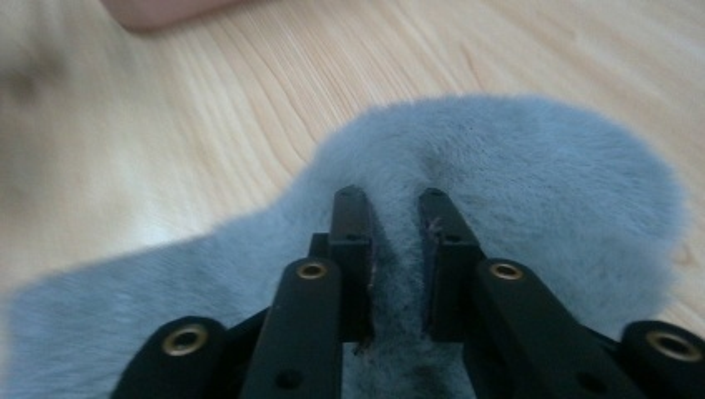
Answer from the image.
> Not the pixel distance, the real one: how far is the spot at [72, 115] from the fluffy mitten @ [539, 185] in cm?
21.3 cm
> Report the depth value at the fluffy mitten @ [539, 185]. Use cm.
10.9 cm
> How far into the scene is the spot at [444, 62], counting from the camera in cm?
19.1 cm
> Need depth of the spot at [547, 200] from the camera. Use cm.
10.7 cm
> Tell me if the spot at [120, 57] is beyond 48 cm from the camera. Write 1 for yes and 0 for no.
0
